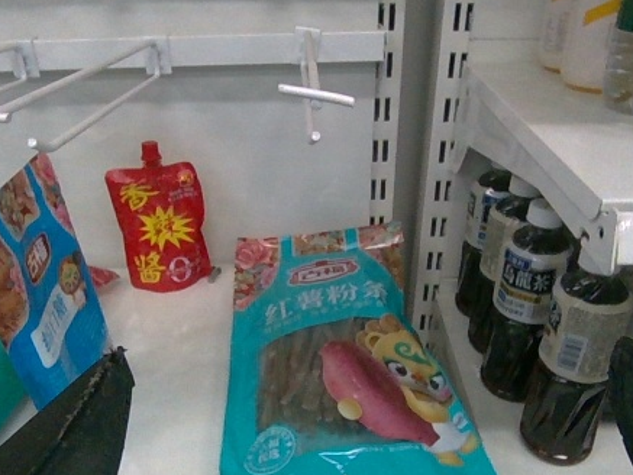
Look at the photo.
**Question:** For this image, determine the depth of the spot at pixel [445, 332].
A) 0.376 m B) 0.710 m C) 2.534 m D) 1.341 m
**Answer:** B)

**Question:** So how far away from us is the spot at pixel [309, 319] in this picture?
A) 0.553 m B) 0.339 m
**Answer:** A)

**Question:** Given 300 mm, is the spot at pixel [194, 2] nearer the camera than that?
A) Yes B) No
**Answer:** B)

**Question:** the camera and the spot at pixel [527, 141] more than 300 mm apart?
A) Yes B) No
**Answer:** A)

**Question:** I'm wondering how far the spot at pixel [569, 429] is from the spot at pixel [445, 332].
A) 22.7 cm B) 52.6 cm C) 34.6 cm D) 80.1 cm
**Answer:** A)

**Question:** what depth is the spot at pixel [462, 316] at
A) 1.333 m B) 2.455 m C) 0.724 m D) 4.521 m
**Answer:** C)

